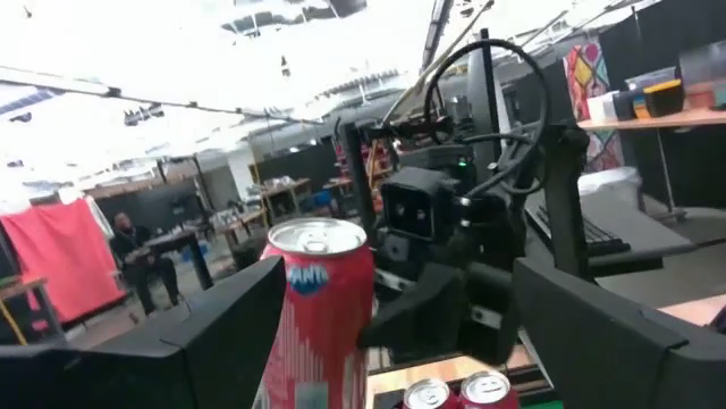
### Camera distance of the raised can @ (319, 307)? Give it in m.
Approx. 0.18 m

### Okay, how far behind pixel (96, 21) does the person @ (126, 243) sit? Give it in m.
Approx. 0.92 m

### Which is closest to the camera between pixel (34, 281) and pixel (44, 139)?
Pixel (34, 281)

